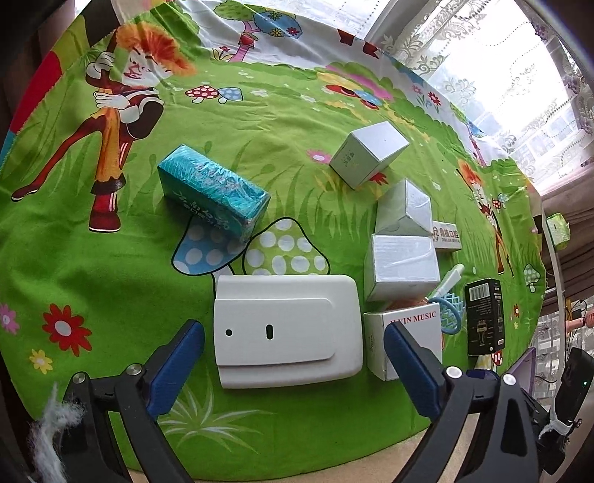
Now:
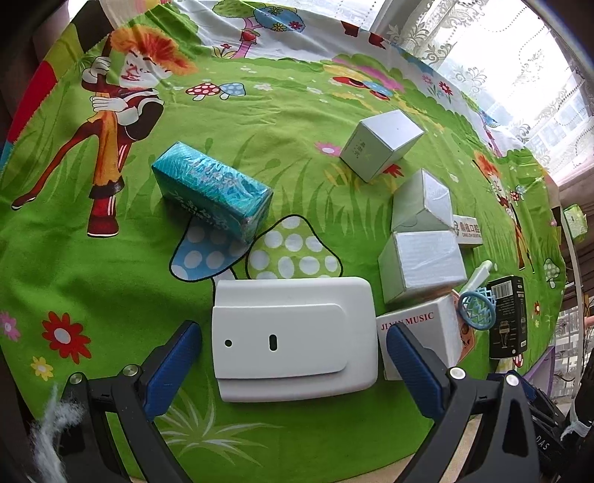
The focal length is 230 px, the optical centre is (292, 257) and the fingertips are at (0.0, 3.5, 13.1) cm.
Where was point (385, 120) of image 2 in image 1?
[373, 132]
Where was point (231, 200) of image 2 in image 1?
[233, 202]
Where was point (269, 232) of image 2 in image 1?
[264, 232]
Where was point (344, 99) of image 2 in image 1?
[335, 108]
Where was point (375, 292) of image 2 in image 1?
[359, 289]
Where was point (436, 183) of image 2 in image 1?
[418, 192]
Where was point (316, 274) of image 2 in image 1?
[306, 271]
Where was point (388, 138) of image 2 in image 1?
[375, 149]
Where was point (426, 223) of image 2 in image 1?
[407, 228]
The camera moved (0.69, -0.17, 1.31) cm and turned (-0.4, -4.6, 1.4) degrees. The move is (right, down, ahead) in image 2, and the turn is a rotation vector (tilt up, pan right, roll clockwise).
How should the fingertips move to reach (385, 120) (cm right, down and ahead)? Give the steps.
Match in image 1: (373, 132)
Lens distortion: too large to triangulate
Estimated depth ~ 15.5 cm
Right of the camera ~ 7.7 cm
Down from the camera ~ -11.3 cm
From the fingertips = (right, down, depth) - fingertips = (7.7, -11.3, 15.5) - (0.0, 3.5, 13.1) = (7.7, -14.8, 2.4) cm
Is that point where the fingertips would close? no
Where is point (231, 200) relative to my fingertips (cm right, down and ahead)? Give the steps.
Match in image 1: (233, 202)
Lens distortion: small
With the camera's turn undone = (233, 202) rotated by (0.4, 4.6, -1.4) degrees = (251, 202)
Parallax in x = 251 - 231 = 20 px
Pixels from centre = 251 - 292 = -41 px
Depth = (focal length * move right - pixels from centre * move ahead) / parallax = (230 * 0.69 - (-41) * 1.31) / 20 = (158.7 - (-53.71)) / 20 = 212.41 / 20 = 10.6 cm
Right of the camera ~ -3.0 cm
Down from the camera ~ -2.8 cm
From the fingertips = (right, down, depth) - fingertips = (-3.0, -2.8, 10.6) - (0.0, 3.5, 13.1) = (-3.0, -6.3, -2.5) cm
Is that point where the fingertips would close? no
